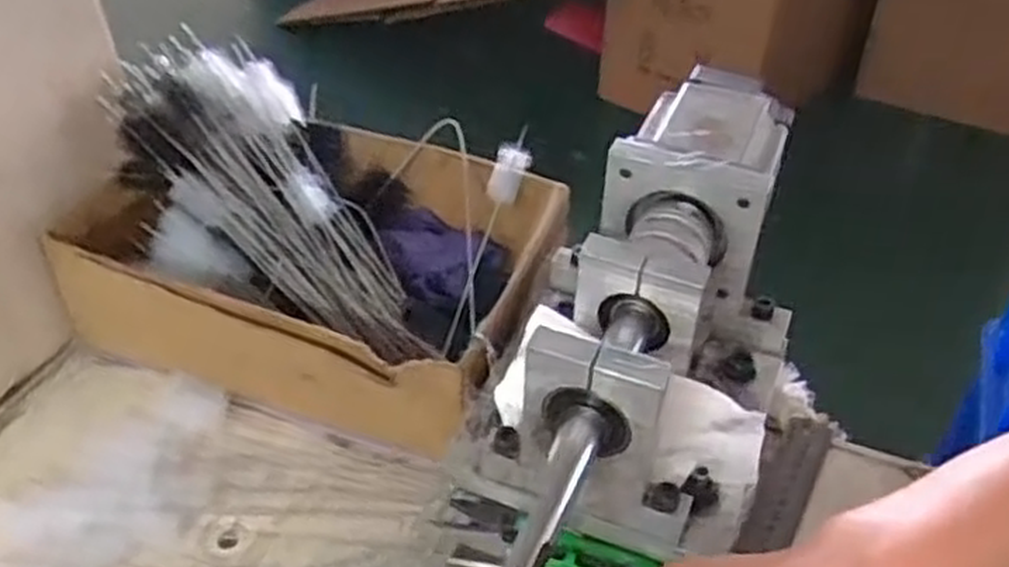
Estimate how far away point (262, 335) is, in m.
0.514
